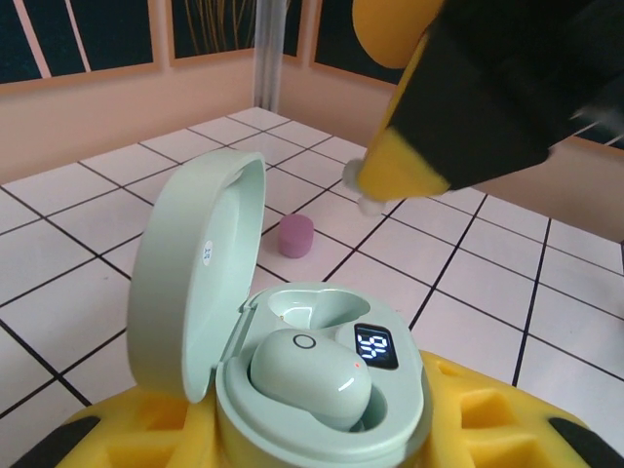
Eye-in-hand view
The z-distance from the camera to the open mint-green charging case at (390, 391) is 6.7 centimeters.
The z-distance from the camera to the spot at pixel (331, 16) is 71.5 centimeters.
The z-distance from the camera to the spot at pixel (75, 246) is 40.5 centimeters.
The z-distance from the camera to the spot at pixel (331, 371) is 6.2 centimeters.
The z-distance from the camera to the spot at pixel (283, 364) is 6.3 centimeters.
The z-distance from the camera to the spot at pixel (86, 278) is 37.1 centimeters.
